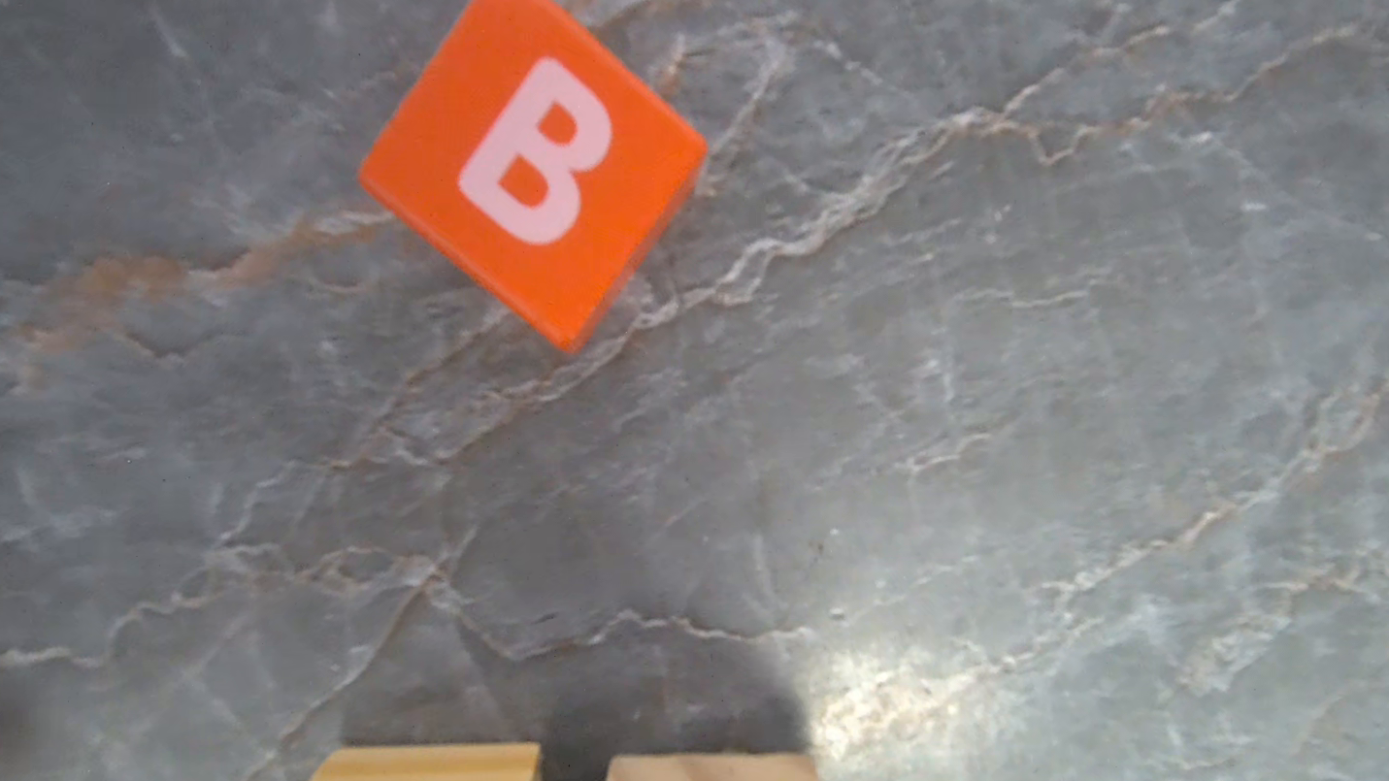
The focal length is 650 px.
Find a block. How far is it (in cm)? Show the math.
Location: (534, 161)
Edges: (453, 260), (618, 60)
Apparent size = √((618 − 453)² + (260 − 60)²) = 259 px
True size ≈ 2.9 cm
Distance from the camera = focal length × true size / apparent size = 650 × 2.9 / 259 = 7.3 cm
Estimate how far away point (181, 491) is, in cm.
8.9
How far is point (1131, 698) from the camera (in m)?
0.11
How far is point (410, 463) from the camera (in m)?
0.09
